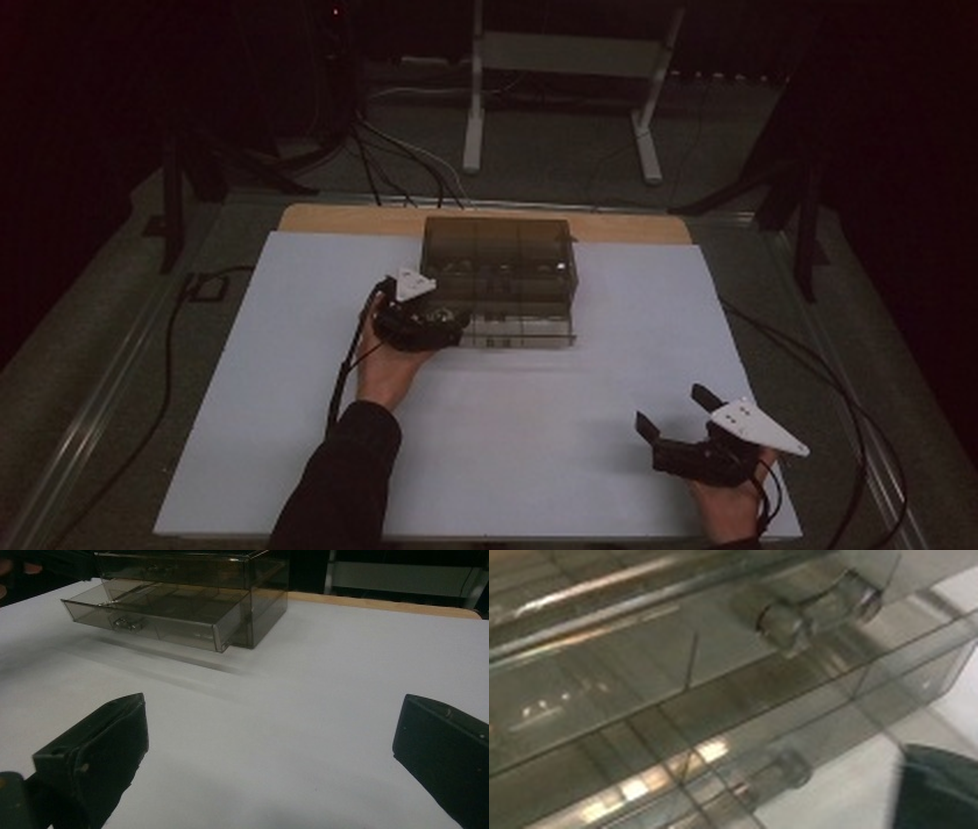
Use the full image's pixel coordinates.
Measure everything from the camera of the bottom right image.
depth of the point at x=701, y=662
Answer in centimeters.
15.0
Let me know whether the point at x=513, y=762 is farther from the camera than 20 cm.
No
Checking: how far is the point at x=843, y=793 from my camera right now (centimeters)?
23.4
